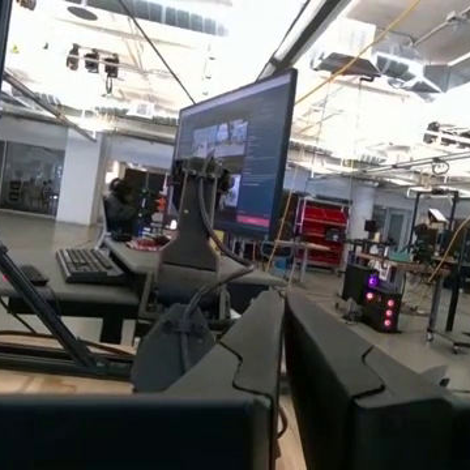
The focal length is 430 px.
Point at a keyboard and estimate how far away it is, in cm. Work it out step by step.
Location: (88, 268)
Edges: (60, 266), (116, 266)
Apparent size = 116 - 60 = 56 px
True size ≈ 15.2 cm
Depth = focal length · true size / apparent size = 430 · 15.2 / 56 = 116.7 cm
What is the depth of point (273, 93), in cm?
107.4
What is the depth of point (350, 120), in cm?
555.6
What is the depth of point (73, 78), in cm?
525.3
